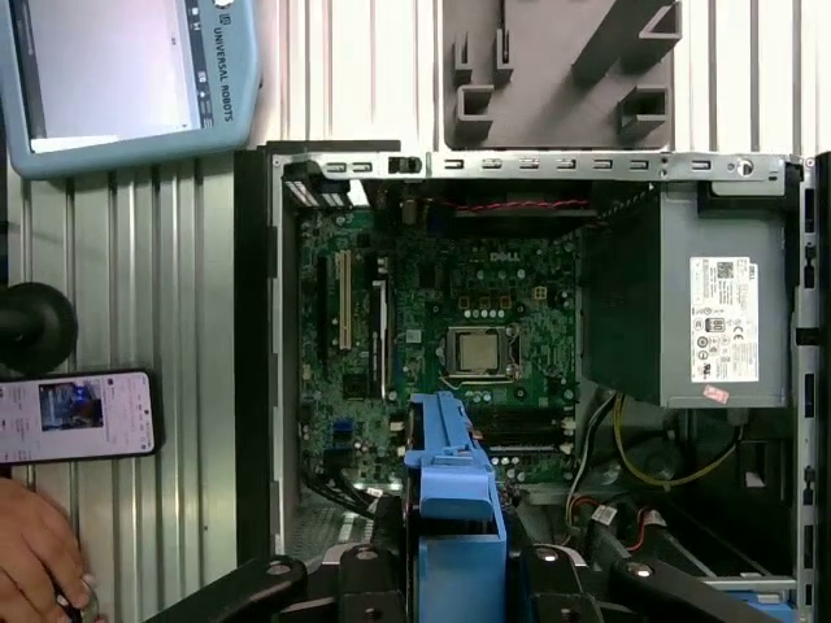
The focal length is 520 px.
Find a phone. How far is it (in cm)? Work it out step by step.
Pixel: (68, 415)
Endpoints: (74, 375), (80, 458)
Size in pixels = sqrt((80 - 74)**2 + (458 - 375)**2) = 83 px
Real size ~ 7.5 cm
Depth = focal length * real size / size in pixels = 520 * 7.5 / 83 = 47.0 cm
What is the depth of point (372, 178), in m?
0.30
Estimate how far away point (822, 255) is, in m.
0.30
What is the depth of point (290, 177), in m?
0.31
